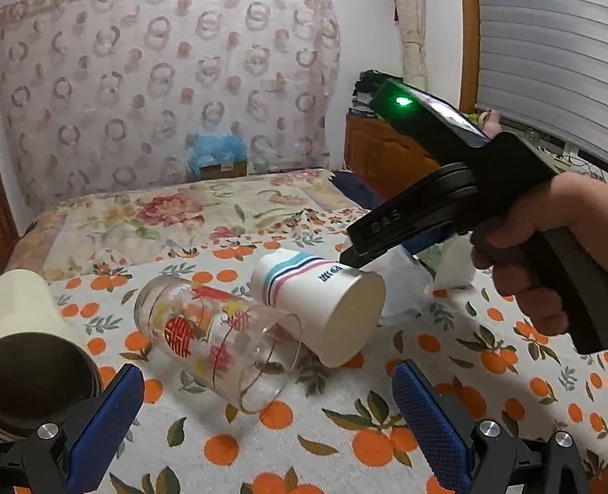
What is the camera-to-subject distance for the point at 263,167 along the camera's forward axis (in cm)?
213.0

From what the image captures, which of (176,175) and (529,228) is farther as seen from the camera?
(176,175)

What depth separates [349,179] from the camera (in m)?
1.442

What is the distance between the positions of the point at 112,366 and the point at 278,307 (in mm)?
136

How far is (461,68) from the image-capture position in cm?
159.4

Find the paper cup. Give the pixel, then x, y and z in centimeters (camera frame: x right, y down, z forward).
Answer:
(319, 303), at (1.0, 3.4, 18.5)

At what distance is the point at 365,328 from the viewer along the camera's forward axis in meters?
0.215

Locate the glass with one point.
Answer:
[219, 338]

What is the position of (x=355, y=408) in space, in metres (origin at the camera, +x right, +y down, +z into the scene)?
(0.036, 0.104, 0.180)

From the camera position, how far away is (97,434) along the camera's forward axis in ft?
0.194

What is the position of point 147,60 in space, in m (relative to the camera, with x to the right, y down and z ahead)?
(-0.914, -1.193, 1.482)

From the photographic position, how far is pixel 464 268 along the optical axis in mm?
299

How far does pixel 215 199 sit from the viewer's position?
116.5cm

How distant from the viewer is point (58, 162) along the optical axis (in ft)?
4.869

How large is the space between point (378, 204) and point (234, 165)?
103.7 cm

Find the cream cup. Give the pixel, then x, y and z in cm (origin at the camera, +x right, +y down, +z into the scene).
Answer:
(23, 353), at (-20.5, 7.3, 14.6)

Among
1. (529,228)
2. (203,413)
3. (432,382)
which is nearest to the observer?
(529,228)

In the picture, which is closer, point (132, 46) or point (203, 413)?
point (203, 413)

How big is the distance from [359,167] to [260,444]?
7.346ft

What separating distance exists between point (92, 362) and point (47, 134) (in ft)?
6.878
